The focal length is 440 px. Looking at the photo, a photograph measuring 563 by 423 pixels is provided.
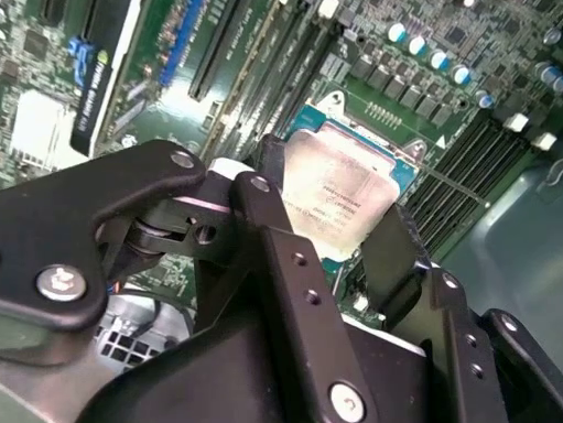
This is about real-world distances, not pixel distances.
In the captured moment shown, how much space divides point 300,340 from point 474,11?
0.687 feet

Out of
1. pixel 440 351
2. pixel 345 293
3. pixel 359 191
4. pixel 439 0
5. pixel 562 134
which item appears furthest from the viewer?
pixel 345 293

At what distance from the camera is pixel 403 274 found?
13.1 centimetres

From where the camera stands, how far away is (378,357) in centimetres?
8.6

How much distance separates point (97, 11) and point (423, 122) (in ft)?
0.595

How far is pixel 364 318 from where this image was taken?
0.325 metres

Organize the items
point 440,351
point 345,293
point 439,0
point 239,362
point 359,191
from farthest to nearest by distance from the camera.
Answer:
point 345,293 > point 439,0 > point 359,191 > point 440,351 > point 239,362

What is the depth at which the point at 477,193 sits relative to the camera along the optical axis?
25.8 cm

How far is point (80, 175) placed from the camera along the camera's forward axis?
0.284 feet

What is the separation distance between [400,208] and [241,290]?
81 mm

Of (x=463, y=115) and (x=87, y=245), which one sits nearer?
(x=87, y=245)

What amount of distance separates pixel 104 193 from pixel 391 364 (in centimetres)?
6.6

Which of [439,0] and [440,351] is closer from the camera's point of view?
[440,351]

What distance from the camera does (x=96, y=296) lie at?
65mm

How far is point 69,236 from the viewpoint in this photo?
72 millimetres

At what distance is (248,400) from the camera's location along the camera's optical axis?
0.210ft

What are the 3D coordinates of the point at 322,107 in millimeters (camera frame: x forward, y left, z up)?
(244, -23, 58)

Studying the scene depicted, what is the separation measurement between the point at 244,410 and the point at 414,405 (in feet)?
0.114

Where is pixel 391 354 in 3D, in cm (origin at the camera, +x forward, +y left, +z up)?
(8.9, -2.3, -3.0)

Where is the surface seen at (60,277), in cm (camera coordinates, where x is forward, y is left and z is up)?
(6.5, 3.3, -1.0)

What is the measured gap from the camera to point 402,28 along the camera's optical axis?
21.3 centimetres

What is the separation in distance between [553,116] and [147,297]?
1.004 feet

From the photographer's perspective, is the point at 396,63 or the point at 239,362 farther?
the point at 396,63
